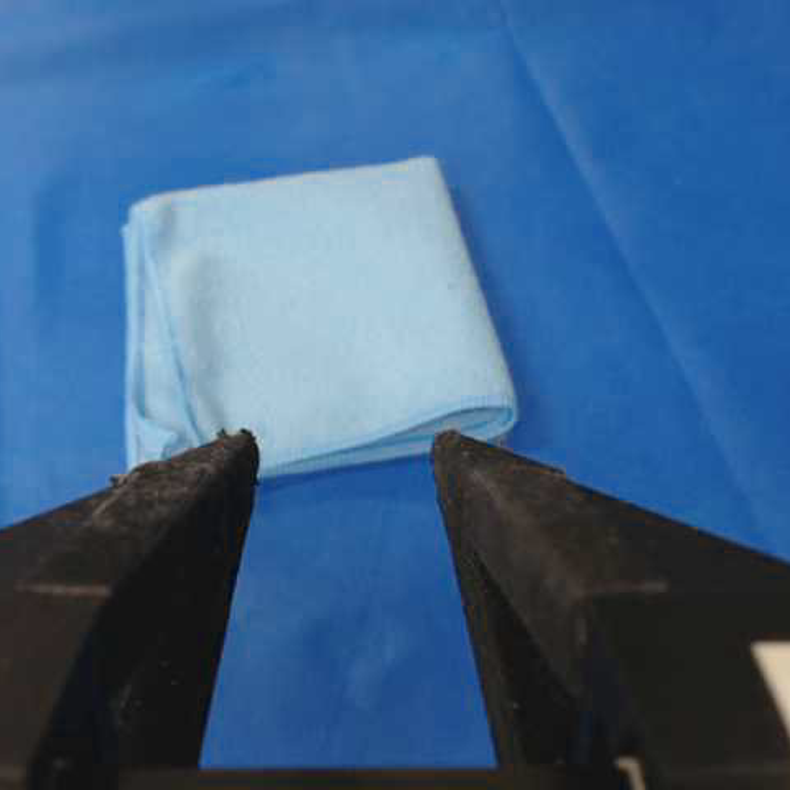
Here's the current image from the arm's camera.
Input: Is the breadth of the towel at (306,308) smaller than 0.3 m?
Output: yes
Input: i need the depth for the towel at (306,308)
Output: 44 cm
